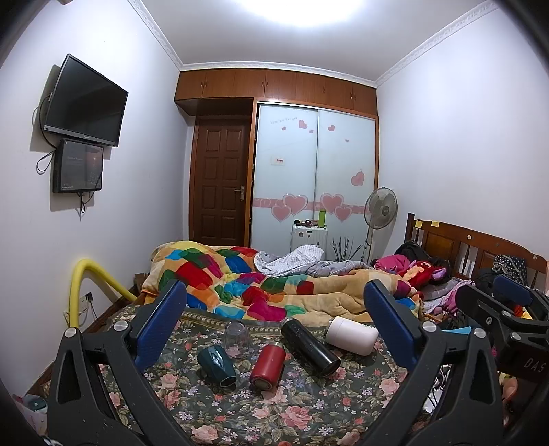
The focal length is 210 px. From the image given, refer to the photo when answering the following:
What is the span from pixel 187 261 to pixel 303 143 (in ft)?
6.092

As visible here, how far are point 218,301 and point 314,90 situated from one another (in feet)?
7.900

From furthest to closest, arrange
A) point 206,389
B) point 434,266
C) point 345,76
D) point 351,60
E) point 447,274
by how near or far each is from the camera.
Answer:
1. point 345,76
2. point 351,60
3. point 434,266
4. point 447,274
5. point 206,389

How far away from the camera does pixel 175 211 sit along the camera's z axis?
2.587 meters

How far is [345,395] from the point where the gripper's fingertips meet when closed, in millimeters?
424

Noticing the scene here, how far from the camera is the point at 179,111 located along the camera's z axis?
7.467 ft

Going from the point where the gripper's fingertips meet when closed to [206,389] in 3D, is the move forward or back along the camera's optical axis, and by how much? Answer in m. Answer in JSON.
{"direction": "forward", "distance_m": 0.202}

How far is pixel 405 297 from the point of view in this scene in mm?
838

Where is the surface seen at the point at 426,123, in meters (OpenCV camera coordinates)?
(1.323, -0.856, 1.343)

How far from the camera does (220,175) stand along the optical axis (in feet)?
9.319

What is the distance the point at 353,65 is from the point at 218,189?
2.418 meters

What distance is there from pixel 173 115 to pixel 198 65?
2.365 feet

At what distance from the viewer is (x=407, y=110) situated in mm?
1596

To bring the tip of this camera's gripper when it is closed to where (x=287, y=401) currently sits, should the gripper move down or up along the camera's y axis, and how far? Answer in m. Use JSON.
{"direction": "down", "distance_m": 0.340}

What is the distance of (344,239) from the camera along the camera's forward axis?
2.400 m

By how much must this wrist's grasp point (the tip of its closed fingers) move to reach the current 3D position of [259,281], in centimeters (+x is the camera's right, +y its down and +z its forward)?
(-7.9, 26.5, 90.1)

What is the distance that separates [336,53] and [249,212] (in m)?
2.053

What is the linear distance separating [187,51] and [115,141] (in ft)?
4.778

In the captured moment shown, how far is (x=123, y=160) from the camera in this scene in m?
1.321

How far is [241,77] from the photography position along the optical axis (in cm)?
206.3

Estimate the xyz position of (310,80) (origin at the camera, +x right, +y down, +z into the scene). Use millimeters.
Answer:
(420, -1693, 2115)

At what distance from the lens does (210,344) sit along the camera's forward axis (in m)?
0.483

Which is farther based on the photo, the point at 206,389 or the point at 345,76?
the point at 345,76

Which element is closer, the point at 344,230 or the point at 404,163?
the point at 404,163

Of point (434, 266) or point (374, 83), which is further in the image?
point (374, 83)

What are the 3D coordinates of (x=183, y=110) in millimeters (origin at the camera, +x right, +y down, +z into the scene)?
(-1247, -1506, 2396)

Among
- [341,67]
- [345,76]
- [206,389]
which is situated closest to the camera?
[206,389]
